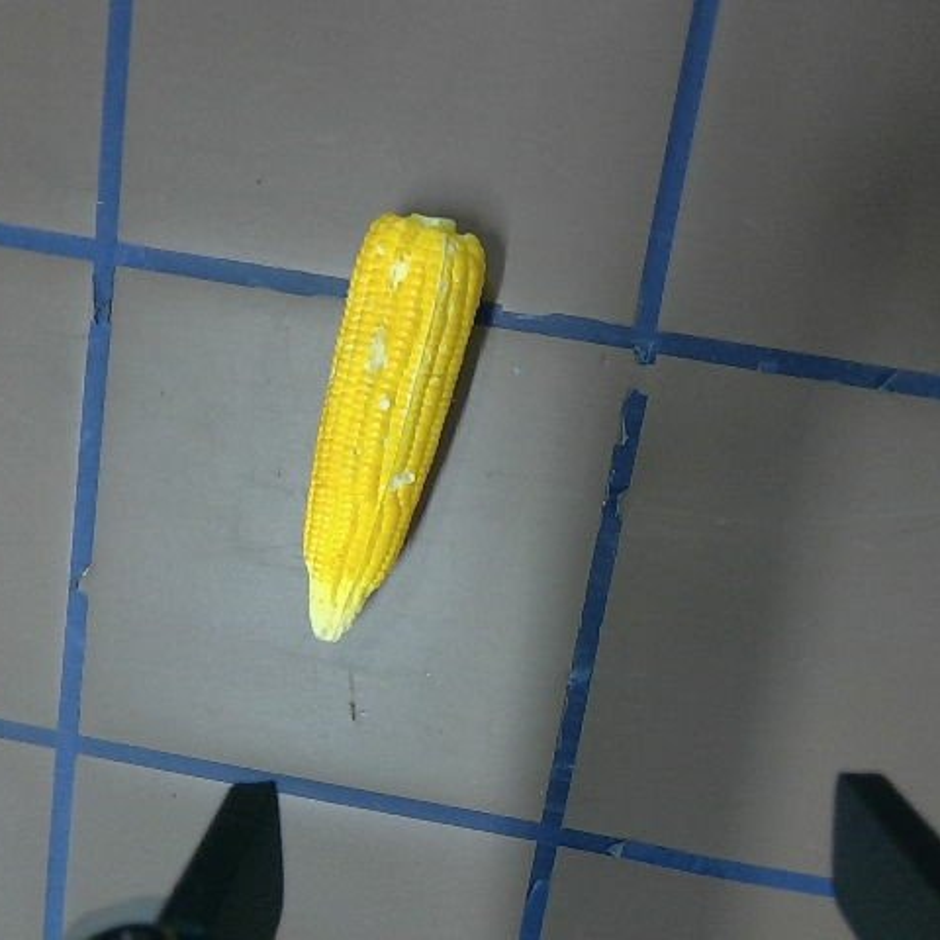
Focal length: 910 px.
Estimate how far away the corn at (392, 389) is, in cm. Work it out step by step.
Actual size ≈ 18.5 cm
Endpoints: (332, 640), (434, 217)
Apparent size = √((434 - 332)² + (640 - 217)²) = 435 px
Depth = focal length · actual size / apparent size = 910 · 18.5 / 435 = 38.7 cm
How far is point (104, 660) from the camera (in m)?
0.434
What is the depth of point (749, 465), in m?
0.392
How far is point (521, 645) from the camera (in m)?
0.416
